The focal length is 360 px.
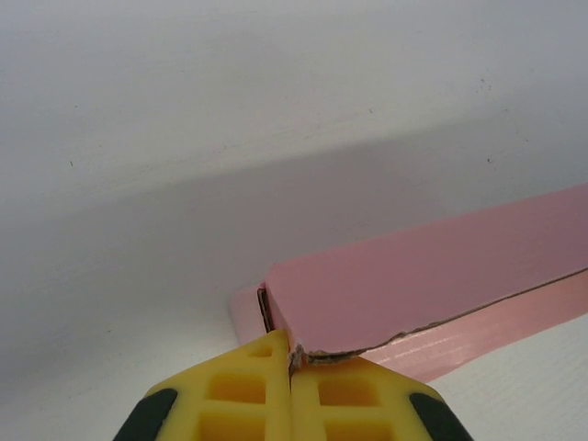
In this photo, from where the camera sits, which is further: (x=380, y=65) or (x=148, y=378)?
(x=380, y=65)

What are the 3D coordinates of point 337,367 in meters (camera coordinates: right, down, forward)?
(0.009, 0.030, 0.073)

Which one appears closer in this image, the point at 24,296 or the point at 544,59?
the point at 24,296

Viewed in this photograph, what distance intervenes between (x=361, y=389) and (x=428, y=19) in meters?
0.313

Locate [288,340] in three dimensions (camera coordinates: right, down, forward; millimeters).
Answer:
(-1, 29, 86)

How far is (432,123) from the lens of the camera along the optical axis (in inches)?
10.20

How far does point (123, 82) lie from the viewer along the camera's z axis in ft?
0.716

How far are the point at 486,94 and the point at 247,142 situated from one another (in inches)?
7.70

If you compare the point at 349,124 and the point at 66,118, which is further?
the point at 349,124

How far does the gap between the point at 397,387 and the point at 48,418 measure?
170 millimetres

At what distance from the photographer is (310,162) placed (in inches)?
8.99

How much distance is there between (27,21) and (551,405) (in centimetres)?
39.0

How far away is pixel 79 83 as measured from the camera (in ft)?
0.696

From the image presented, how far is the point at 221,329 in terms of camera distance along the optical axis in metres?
0.187

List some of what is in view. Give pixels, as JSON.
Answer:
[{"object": "paper box", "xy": [423, 277]}]

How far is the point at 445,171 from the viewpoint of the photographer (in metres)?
0.248

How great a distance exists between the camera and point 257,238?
0.206m

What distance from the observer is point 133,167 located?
0.667ft
